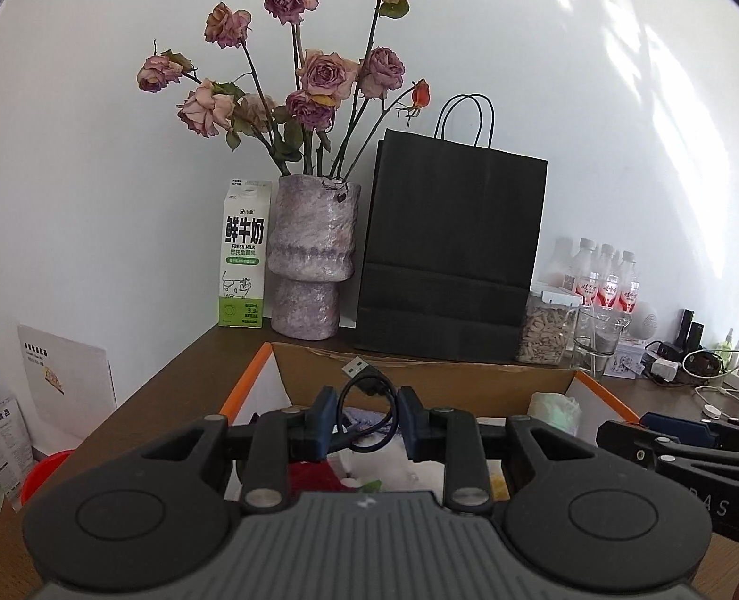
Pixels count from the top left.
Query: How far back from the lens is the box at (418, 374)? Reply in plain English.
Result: The camera is separated from the box at (418, 374) by 12.9 in.
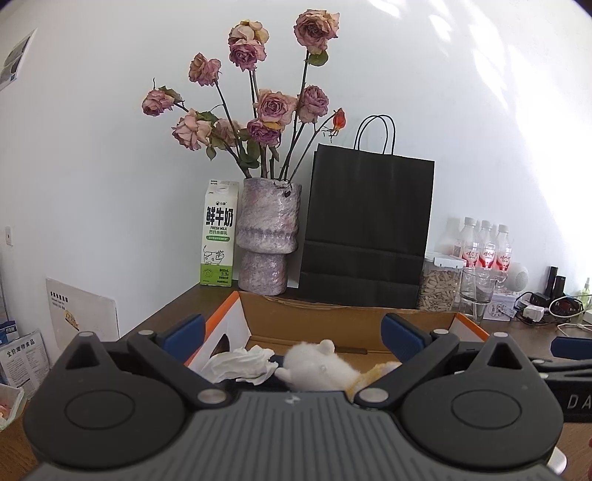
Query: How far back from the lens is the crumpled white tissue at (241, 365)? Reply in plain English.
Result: The camera is separated from the crumpled white tissue at (241, 365) by 8.8 in.
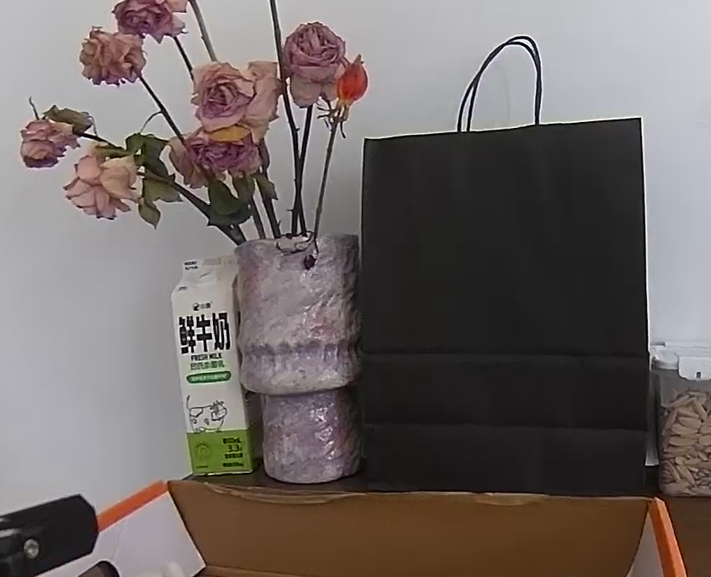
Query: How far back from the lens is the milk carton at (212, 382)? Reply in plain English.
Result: The camera is separated from the milk carton at (212, 382) by 26.5 in.
